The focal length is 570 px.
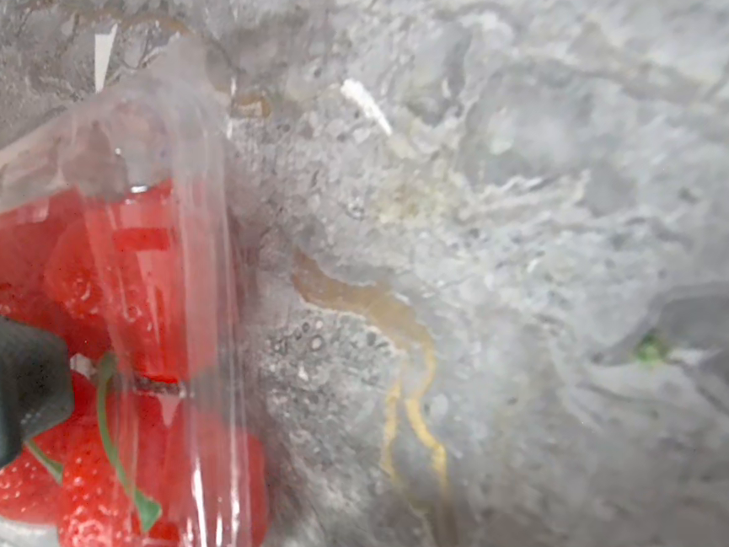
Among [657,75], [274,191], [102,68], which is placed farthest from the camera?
[102,68]

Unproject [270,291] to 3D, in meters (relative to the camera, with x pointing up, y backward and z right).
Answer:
(-0.003, -0.118, -0.020)

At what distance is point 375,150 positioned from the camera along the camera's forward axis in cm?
10.9

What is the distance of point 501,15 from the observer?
3.94 inches

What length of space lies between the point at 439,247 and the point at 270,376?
4.2 centimetres

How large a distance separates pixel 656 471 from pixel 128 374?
8.0cm

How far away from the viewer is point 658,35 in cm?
9.1

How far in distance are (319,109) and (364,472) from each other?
6.4 cm

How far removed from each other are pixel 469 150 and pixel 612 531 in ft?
0.182

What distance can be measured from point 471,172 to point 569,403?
0.117ft

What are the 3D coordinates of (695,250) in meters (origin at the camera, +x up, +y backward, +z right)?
(0.002, -0.088, 0.039)

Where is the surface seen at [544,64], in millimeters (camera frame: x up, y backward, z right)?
(27, -97, 24)

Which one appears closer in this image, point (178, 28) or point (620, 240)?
point (620, 240)

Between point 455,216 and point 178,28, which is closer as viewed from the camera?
point 455,216

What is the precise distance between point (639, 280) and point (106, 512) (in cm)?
9.0

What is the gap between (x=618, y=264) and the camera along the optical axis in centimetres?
9.1

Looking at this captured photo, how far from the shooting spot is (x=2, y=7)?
17.7cm

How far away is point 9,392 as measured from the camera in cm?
7.1

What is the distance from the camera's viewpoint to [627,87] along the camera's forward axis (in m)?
0.092

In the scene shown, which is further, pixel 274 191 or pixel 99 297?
pixel 274 191

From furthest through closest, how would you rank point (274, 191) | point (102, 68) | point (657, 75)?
point (102, 68) > point (274, 191) > point (657, 75)

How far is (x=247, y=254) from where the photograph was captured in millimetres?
122

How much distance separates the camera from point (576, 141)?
95 millimetres
